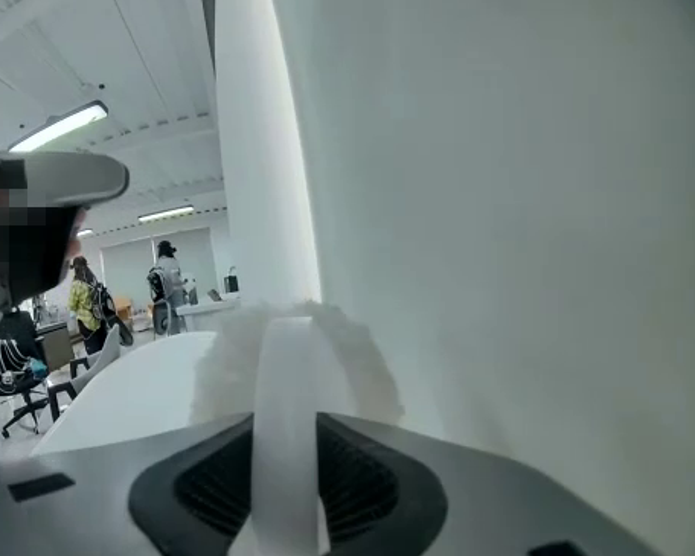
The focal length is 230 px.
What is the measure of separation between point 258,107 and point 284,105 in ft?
0.189

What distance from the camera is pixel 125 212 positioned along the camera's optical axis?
3.175 metres

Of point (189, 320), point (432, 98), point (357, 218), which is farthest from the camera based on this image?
point (189, 320)

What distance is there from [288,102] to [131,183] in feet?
13.236

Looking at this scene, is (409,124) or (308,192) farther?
(308,192)

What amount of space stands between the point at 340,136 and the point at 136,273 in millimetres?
6666

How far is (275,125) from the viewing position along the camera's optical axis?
0.443m

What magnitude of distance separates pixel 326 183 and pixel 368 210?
137 mm

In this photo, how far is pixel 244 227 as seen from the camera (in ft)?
1.442

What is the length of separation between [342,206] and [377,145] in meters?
0.117

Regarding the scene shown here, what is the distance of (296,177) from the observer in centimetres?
46.2

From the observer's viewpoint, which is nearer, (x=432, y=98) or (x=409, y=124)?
(x=432, y=98)

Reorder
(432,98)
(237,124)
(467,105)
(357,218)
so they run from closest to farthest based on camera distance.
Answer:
(467,105), (432,98), (357,218), (237,124)

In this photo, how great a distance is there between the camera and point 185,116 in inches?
72.59

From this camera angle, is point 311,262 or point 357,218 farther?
point 311,262

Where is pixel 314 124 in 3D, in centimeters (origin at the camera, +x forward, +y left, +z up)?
(35.2, 4.5, 25.9)

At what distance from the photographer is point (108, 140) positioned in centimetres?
155.4

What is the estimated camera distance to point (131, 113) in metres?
1.426

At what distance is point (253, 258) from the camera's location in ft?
1.463

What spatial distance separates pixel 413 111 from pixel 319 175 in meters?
0.252

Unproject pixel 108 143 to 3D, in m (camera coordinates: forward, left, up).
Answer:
(1.563, 2.556, 1.627)

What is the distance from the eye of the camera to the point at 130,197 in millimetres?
2970

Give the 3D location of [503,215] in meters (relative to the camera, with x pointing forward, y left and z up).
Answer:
(0.115, -0.083, 0.033)
